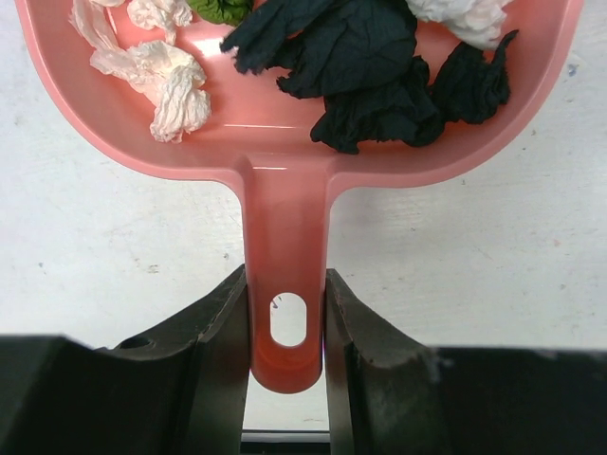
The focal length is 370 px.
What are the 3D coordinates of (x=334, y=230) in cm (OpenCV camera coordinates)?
(1.9, -0.1, 21.6)

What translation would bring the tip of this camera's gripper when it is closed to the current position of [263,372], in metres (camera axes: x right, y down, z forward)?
(-0.009, 0.033, -0.017)

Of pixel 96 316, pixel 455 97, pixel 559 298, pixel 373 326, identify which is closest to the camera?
pixel 373 326

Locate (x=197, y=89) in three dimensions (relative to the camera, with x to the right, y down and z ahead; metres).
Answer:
(-0.034, -0.047, 0.122)

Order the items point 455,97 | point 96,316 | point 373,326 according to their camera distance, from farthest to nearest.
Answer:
point 96,316, point 455,97, point 373,326

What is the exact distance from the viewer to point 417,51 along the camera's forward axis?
0.116 metres

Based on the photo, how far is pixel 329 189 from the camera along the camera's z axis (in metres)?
0.109

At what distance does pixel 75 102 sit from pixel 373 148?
91 millimetres

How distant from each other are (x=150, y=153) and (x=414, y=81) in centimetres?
8.3

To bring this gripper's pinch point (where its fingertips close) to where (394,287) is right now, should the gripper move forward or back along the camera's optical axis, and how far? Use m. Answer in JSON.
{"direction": "forward", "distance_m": 0.073}

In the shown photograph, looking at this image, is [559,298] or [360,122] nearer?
[360,122]

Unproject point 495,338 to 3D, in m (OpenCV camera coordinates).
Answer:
(0.117, 0.064, 0.223)

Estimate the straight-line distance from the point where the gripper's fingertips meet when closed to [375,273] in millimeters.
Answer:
87

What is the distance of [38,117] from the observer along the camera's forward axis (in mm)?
222

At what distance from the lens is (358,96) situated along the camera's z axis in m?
0.109

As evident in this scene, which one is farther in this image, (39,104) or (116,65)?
(39,104)

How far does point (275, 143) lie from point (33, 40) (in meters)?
0.071

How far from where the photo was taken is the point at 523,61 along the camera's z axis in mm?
100

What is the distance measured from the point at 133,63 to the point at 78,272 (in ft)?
0.623

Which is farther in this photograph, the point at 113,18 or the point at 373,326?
the point at 113,18

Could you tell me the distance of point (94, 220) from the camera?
240 mm

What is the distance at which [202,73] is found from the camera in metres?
0.120

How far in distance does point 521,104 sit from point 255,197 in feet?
0.253

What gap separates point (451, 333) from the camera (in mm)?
226

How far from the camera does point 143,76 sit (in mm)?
120

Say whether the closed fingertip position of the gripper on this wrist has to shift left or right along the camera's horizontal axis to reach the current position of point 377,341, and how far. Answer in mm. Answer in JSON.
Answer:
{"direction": "right", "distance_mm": 21}

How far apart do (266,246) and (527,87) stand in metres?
0.085
